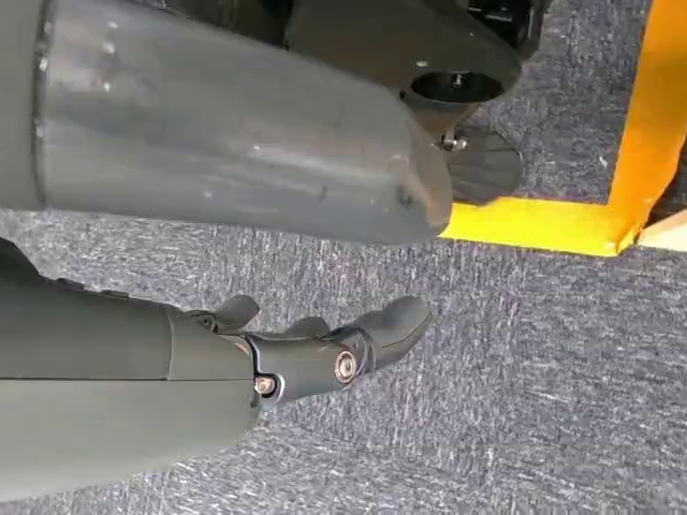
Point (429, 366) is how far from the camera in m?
0.649
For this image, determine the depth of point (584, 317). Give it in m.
0.592
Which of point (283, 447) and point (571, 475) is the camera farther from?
point (283, 447)
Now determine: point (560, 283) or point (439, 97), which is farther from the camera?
point (560, 283)
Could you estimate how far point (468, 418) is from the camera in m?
0.630
